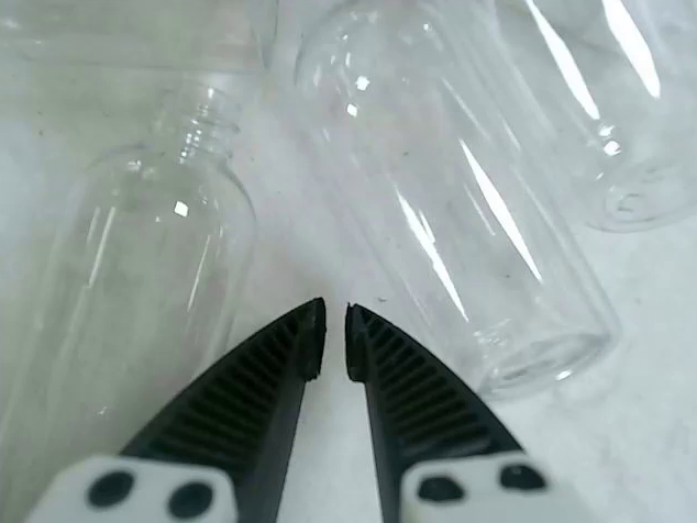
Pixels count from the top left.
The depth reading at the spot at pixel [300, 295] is fifteen centimetres.
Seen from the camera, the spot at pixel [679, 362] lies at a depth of sixteen centimetres.
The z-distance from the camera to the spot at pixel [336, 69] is sixteen centimetres.
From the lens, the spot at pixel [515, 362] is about fifteen centimetres away.
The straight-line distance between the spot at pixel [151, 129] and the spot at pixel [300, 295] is seven centimetres.
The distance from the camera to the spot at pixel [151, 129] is fifteen centimetres.
